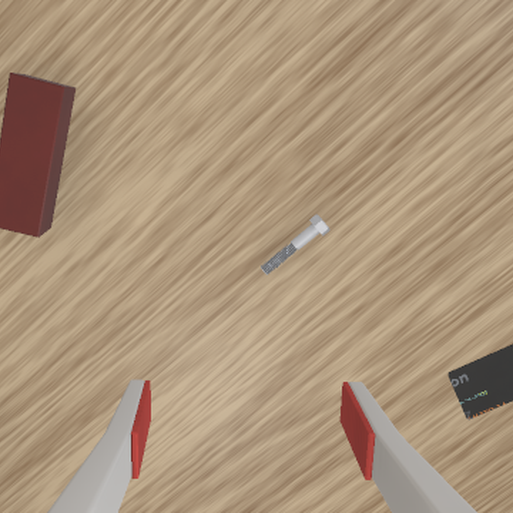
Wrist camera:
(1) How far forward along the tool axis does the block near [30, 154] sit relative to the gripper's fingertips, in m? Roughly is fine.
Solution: Close to 0.27 m.
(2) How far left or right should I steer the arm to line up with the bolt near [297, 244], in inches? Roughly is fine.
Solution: Probably 2 in to the right.
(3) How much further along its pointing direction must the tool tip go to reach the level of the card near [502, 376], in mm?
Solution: The card near [502, 376]: 311 mm.
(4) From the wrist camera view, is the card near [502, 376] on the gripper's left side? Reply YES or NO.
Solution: NO
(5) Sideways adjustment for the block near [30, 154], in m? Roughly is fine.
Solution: Best guess: 0.14 m to the left.
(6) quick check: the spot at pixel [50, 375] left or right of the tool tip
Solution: Left, I think.
